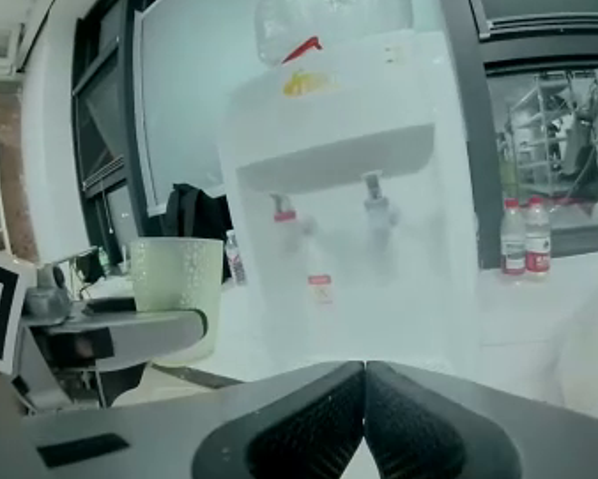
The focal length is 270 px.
The spot at (282,13) lies at roughly twenty-nine centimetres from the camera.
Taking the spot at (347,352) as the reference, the spot at (232,255) is farther away by seventy centimetres.
For the spot at (349,320) versus the spot at (191,117), the deeper object is the spot at (191,117).
